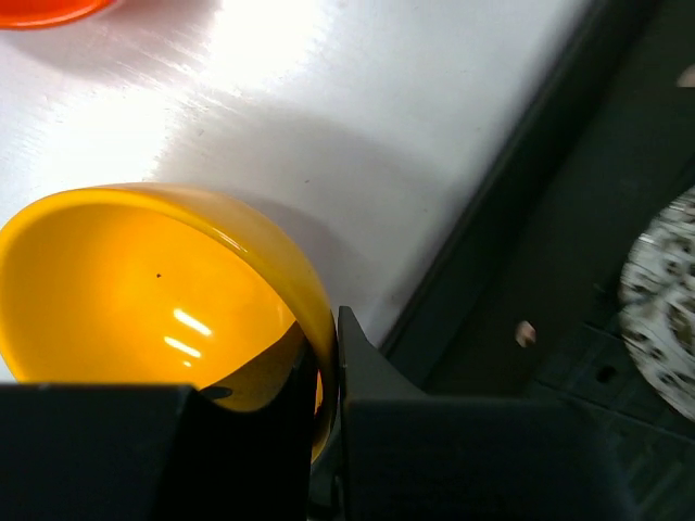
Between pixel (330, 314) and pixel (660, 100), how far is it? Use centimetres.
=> Roughly 12 cm
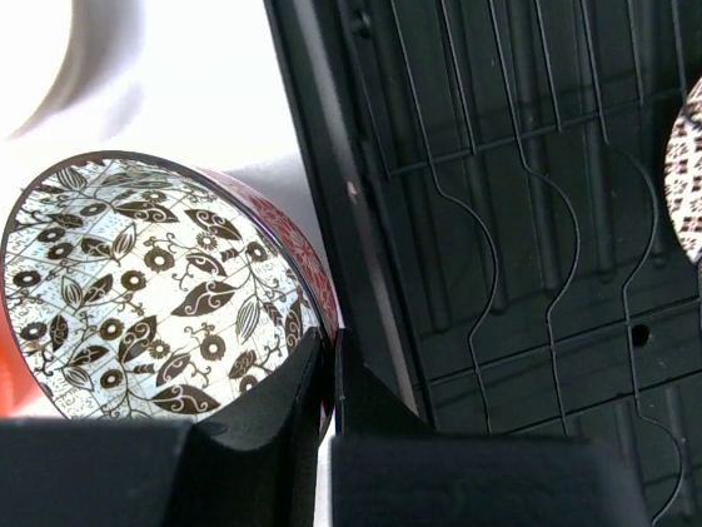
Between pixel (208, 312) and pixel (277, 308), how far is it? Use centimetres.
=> Roughly 3 cm
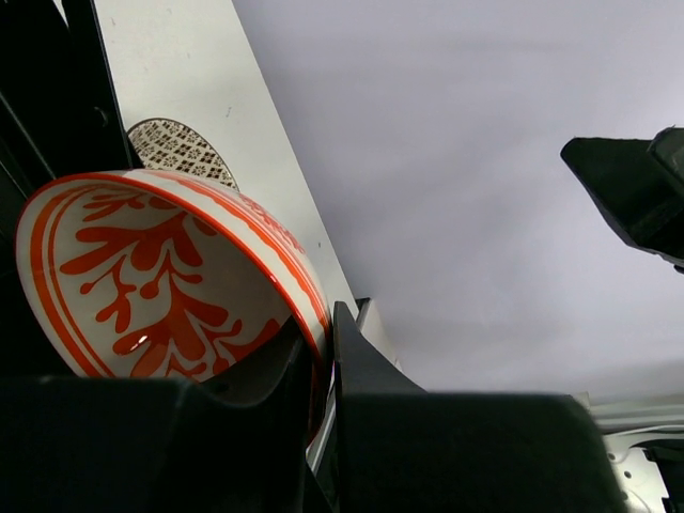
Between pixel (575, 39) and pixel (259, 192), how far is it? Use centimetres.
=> Roughly 40 cm
